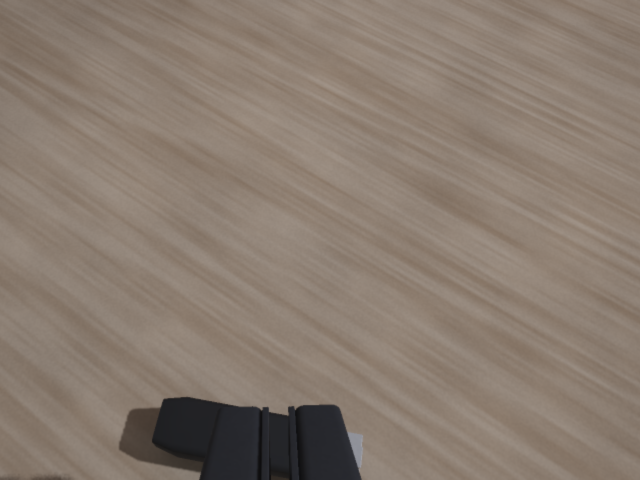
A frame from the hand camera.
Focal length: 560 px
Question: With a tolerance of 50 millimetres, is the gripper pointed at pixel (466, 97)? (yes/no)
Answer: no

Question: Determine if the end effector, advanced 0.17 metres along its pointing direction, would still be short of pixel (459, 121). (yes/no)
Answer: no

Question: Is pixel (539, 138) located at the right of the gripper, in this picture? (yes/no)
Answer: yes

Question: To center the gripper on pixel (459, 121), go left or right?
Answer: right

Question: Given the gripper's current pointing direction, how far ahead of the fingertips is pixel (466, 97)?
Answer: 0.143 metres

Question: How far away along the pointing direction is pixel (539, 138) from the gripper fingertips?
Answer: 0.127 metres

